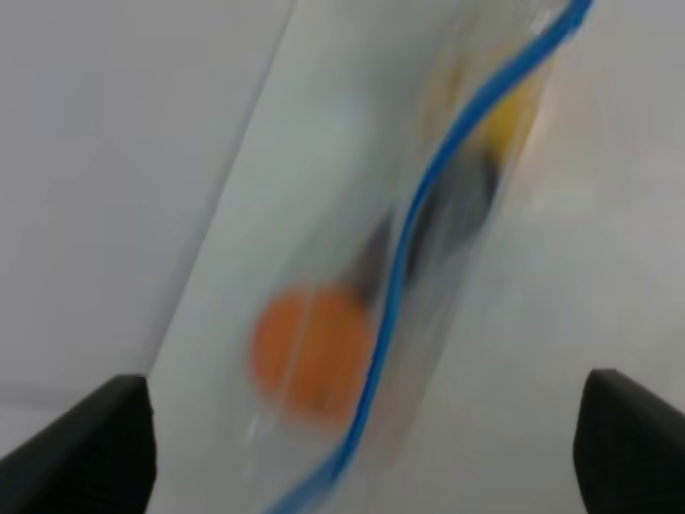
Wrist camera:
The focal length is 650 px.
Input: What's the camera's distance to the strip @ column 395, row 290 (m)? Leave out the unit. Not visible? Then just say 'NOT_FOUND'.
Output: 0.441
Input: Can you tell me whether point column 521, row 104 or point column 309, row 213 is closer to the camera?
Output: point column 521, row 104
